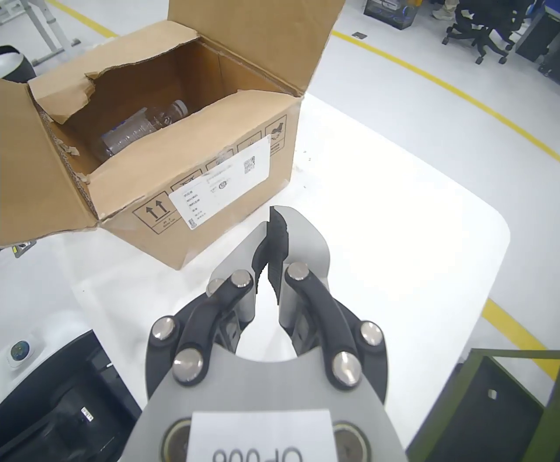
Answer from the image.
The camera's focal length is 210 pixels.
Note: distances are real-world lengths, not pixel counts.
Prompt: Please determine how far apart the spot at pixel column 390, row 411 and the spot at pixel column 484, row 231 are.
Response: 324 mm

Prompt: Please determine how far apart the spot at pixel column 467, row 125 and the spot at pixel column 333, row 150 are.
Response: 1642 mm

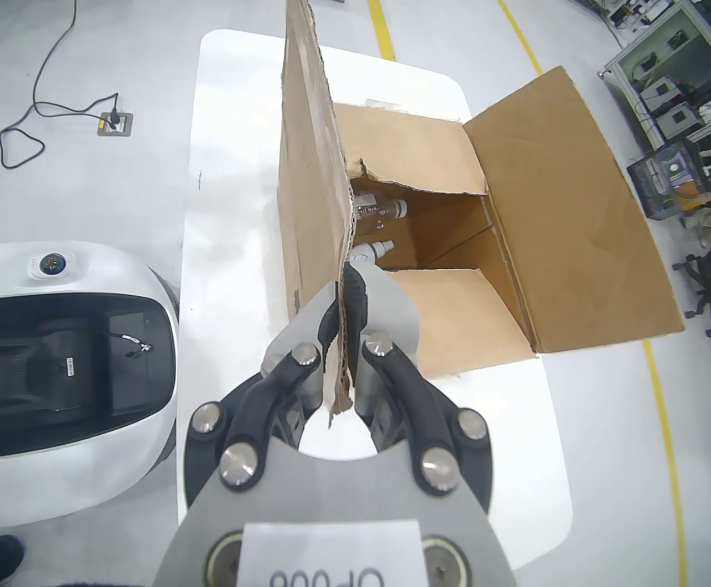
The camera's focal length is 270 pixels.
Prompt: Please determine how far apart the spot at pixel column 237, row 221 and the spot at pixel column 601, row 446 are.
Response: 1895 mm

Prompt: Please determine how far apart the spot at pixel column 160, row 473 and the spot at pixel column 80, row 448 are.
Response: 363 mm

